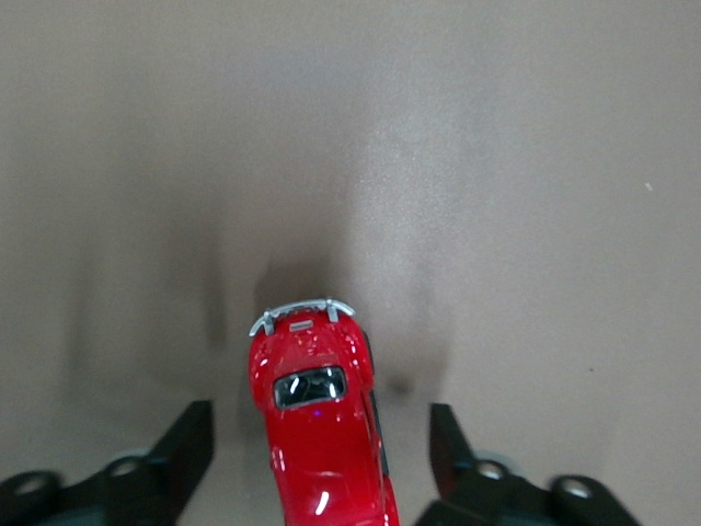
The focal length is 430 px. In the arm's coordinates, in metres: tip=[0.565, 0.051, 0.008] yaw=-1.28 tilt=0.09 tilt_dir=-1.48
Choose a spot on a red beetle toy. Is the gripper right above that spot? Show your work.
Red beetle toy: pixel (322, 422)
Going straight down, the gripper lands at: (325, 419)
Error right in the picture ≈ -0.002 m
Error up in the picture ≈ 0.012 m
Picture right, in the arm's axes = (cos(yaw), sin(yaw)) = (cos(-1.28), sin(-1.28)) = (0.287, -0.958)
Picture up, in the arm's axes = (-sin(yaw), cos(yaw)) = (0.958, 0.287)
Move = error right × picture right + error up × picture up = -0.002 × (0.287, -0.958) + 0.012 × (0.958, 0.287) = (0.011, 0.005) m
Target = tip + move = (0.565, 0.051) + (0.011, 0.005) = (0.576, 0.056) m
Distance to move = √(0.011² + 0.005²) = 0.012 m
Lined up (within 0.02 m)? 0.012 < 0.02, so yes
